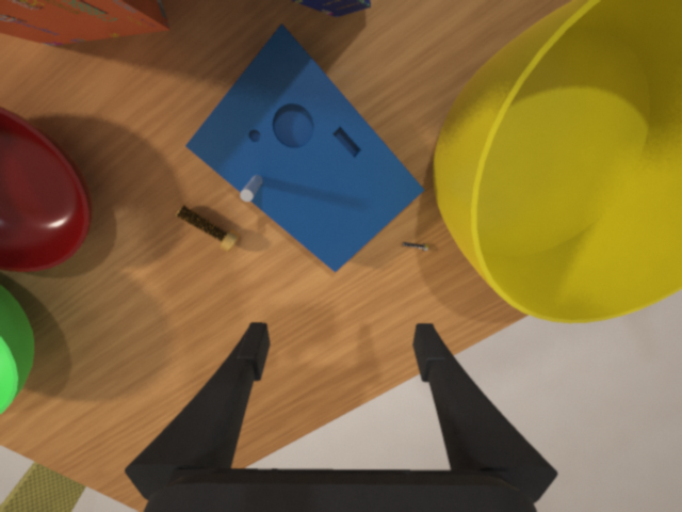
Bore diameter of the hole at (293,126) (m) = 0.028 m
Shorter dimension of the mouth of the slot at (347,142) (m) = 0.007 m
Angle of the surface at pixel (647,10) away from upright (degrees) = 9°
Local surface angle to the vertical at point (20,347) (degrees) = 11°
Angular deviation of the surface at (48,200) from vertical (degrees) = 90°
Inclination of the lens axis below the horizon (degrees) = 64°
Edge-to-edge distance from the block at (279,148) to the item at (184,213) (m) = 0.035 m
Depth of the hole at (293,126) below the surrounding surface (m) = 0.008 m
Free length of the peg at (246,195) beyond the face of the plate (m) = 0.045 m
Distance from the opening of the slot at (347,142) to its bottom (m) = 0.008 m
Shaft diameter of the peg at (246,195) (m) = 0.007 m
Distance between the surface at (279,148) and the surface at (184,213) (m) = 0.095 m
